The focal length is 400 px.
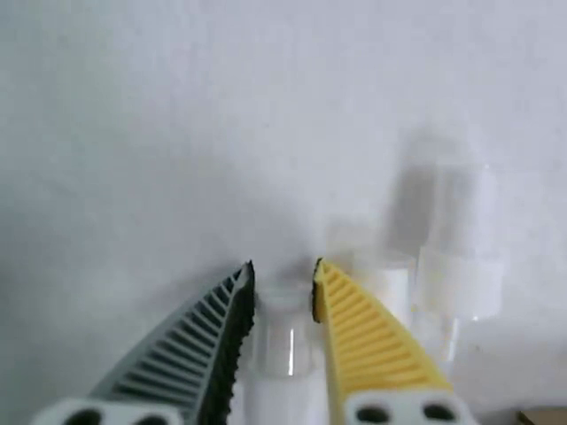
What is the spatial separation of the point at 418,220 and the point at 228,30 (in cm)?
8.8

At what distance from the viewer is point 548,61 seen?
127 millimetres

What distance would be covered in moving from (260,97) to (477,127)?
0.231 feet

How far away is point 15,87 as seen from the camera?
12.9 cm

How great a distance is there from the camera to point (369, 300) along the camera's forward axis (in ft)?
0.361

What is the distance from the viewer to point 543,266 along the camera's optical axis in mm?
138

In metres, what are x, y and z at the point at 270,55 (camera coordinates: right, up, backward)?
(-0.004, 0.051, -0.128)

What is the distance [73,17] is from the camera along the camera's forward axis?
12.6 centimetres

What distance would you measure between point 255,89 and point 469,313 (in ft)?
0.336

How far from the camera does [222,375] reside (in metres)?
0.097

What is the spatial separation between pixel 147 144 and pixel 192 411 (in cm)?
8.6

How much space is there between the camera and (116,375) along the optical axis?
89 mm

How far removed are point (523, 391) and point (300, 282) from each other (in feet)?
0.300

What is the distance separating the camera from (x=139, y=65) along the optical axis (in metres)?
0.129

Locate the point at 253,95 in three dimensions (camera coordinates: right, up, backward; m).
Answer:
(-0.010, 0.039, -0.130)

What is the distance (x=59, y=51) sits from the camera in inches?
5.04

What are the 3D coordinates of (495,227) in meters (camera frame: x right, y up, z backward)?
(0.071, -0.005, -0.135)

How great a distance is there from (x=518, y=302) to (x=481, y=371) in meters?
0.028
